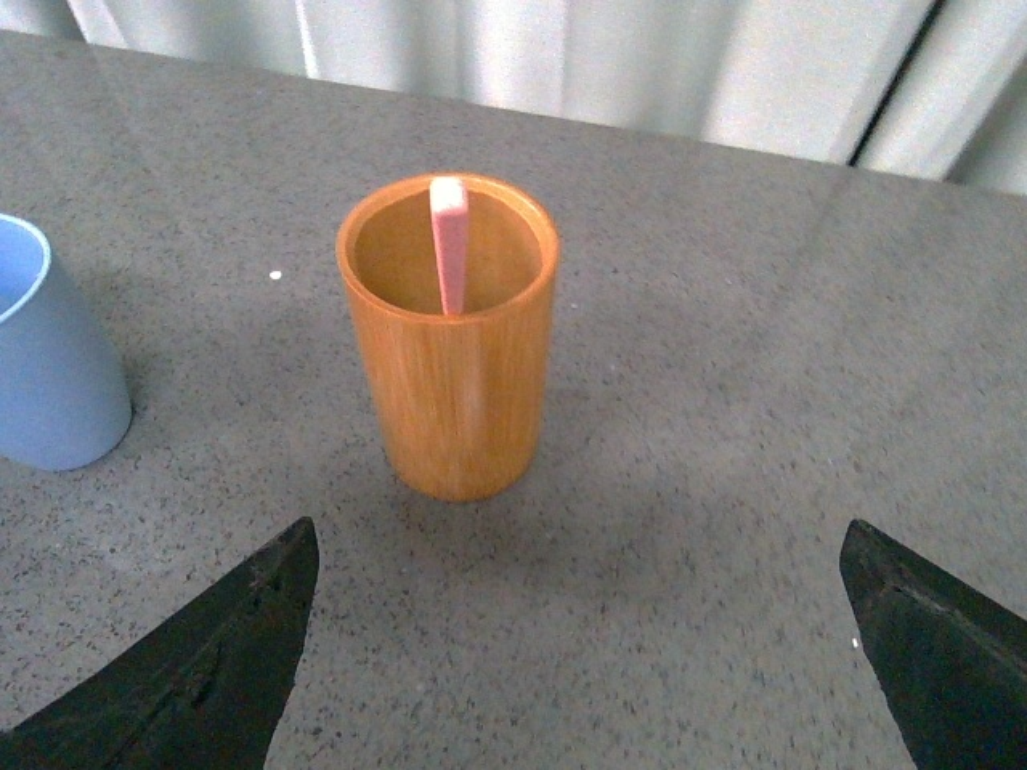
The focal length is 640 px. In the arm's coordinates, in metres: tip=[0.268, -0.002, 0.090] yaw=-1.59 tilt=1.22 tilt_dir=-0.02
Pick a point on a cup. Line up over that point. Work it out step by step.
Cup: pixel (458, 380)
Going straight down, the gripper lands at: (522, 757)
Gap right in the image ≈ -0.027 m
Gap up in the image ≈ 0.102 m
Image right, in the arm's axes = (cos(yaw), sin(yaw)) = (cos(-1.59), sin(-1.59)) = (-0.019, -1.000)
Image up, in the arm's axes = (-sin(yaw), cos(yaw)) = (1.000, -0.019)
Move = gap right × image right + gap up × image up = -0.027 × (-0.019, -1.000) + 0.102 × (1.000, -0.019) = (0.103, 0.025) m
Goal = tip + move = (0.268, -0.002) + (0.103, 0.025) = (0.371, 0.023) m
Length of the move = √(0.103² + 0.025²) = 0.106 m
Already lined up (within 0.02 m)? 0.106 ≥ 0.02, so no
